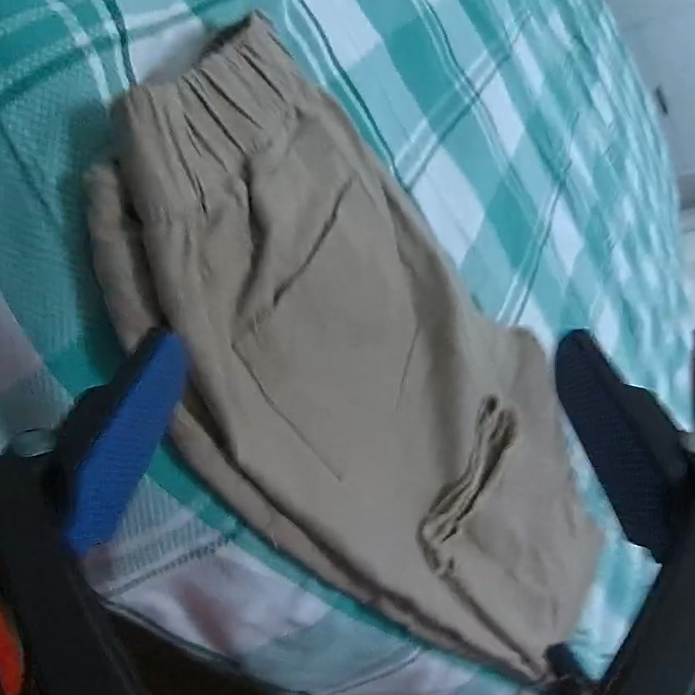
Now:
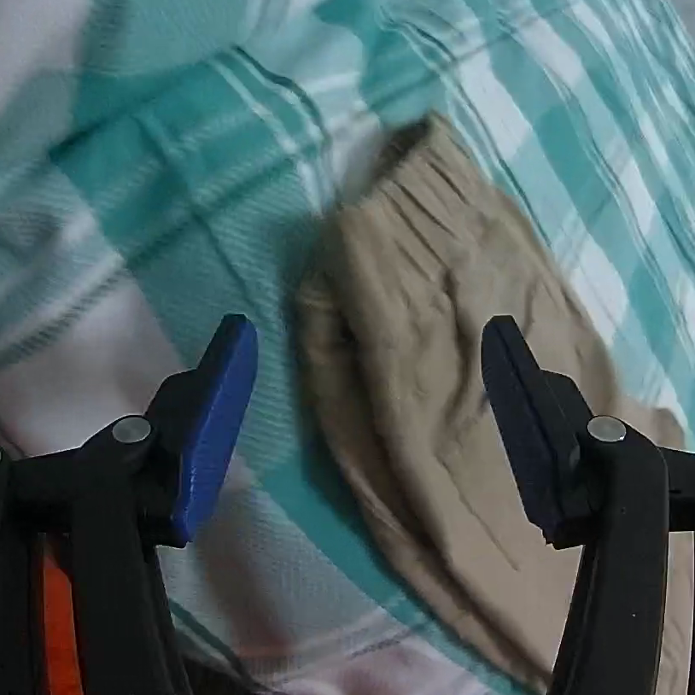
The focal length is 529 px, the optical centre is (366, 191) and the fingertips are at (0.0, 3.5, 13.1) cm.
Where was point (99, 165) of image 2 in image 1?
out of view
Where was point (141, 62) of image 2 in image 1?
out of view
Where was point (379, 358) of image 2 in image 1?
[159, 236]
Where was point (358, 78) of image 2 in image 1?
out of view
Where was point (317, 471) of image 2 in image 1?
[102, 353]
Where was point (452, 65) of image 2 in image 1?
out of view
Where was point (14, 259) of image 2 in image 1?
out of view
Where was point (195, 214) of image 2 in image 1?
out of view
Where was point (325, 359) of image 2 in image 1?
[110, 237]
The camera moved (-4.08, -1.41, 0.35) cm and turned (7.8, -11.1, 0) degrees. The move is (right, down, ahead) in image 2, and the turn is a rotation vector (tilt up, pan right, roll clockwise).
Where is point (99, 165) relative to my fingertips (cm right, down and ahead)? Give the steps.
Match in image 1: out of view, so can't triangulate
Depth ≈ 14.6 cm
Right of the camera ≈ -8.1 cm
Down from the camera ≈ -0.8 cm
From the fingertips = (right, down, depth) − fingertips = (-8.1, -0.8, 14.6) − (0.0, 3.5, 13.1) = (-8.1, -4.3, 1.5) cm
If I closed now, would that point be between the fingertips? no
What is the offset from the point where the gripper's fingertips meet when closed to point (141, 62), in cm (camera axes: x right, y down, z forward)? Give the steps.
Match in image 1: out of view, so can't triangulate
Depth ≈ 14.2 cm
Right of the camera ≈ -6.6 cm
Down from the camera ≈ -3.8 cm
From the fingertips = (right, down, depth) − fingertips = (-6.6, -3.8, 14.2) − (0.0, 3.5, 13.1) = (-6.6, -7.3, 1.1) cm
If I closed now, would that point be between the fingertips? no
